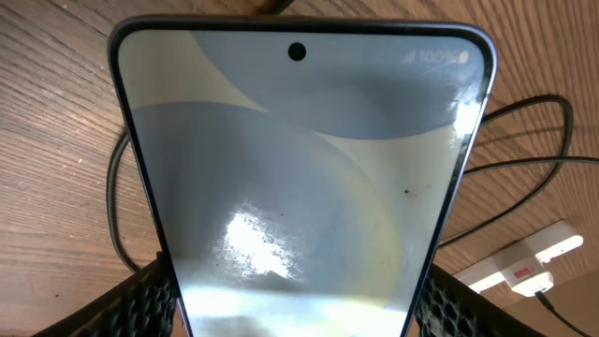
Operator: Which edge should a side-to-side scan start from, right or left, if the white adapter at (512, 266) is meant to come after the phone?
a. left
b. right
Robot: a
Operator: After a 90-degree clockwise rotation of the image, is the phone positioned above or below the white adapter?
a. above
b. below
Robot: a
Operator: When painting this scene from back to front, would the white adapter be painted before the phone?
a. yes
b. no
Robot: a
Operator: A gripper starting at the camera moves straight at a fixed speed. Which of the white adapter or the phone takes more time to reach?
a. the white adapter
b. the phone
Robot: a
